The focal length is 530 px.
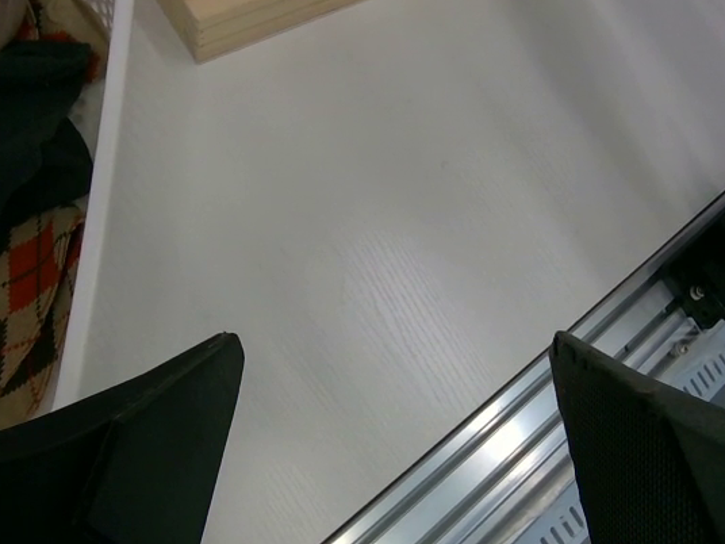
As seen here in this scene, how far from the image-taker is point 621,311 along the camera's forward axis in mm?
440

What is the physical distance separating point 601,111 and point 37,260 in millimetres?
462

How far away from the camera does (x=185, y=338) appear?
34.7cm

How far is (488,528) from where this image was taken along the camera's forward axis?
1.228ft

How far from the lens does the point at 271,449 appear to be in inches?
13.67

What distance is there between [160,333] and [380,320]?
0.487 ft

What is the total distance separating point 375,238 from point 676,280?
27.6 cm

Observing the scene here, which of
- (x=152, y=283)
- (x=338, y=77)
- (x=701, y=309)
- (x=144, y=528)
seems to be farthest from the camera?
(x=701, y=309)

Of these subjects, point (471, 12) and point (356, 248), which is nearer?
point (356, 248)

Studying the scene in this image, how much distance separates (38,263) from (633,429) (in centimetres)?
32.2

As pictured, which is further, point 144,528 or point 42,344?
point 42,344

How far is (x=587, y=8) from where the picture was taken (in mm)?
496

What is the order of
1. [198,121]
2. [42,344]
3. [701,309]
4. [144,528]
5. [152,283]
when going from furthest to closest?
[701,309] → [198,121] → [152,283] → [42,344] → [144,528]

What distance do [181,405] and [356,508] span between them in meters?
0.28

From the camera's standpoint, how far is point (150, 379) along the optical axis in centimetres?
11.0

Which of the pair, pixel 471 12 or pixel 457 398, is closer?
pixel 457 398

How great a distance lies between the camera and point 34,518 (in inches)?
2.70

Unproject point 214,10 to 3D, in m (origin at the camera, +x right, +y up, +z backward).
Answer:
(-0.094, 0.167, -0.341)

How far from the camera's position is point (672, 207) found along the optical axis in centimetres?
47.8

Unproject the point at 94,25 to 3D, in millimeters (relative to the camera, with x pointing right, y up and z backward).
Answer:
(-172, 158, -345)

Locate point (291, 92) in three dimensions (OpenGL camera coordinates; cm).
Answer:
(-5.3, 13.4, -39.9)

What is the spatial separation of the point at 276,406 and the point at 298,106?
0.22m

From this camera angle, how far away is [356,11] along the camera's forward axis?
0.43 metres
